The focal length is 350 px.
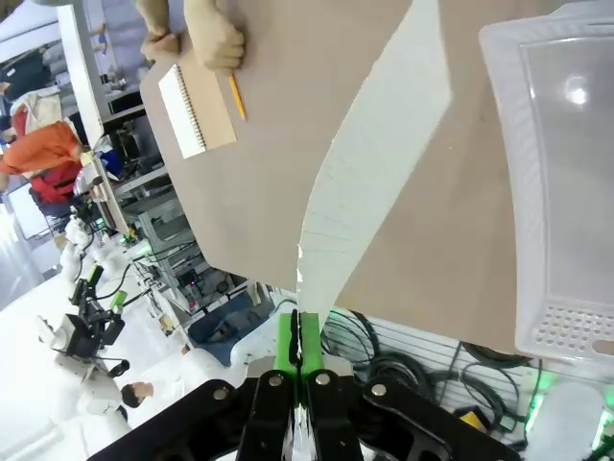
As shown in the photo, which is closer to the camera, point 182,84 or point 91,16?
point 182,84

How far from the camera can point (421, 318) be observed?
0.485 meters

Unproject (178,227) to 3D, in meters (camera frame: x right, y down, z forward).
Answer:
(-0.961, -0.083, 2.482)

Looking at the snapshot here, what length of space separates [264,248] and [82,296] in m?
0.392

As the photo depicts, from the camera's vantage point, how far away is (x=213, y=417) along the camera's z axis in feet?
0.278

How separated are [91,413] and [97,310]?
0.229 m

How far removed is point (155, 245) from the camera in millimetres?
2266

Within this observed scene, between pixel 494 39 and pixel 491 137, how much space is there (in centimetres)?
12.4

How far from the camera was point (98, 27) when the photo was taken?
3.086 metres

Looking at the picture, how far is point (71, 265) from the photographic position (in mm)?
2096

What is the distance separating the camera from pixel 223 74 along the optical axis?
55.1 centimetres

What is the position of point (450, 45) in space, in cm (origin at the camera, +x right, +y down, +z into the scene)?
(13.5, -18.3, 27.8)

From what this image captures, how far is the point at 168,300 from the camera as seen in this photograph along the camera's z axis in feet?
8.144

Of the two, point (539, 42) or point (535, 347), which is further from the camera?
point (535, 347)

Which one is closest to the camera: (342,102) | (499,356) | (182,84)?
(342,102)

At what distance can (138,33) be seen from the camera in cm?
266.4

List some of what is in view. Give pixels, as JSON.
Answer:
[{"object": "paper", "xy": [374, 183]}]

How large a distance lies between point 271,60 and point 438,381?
0.744m
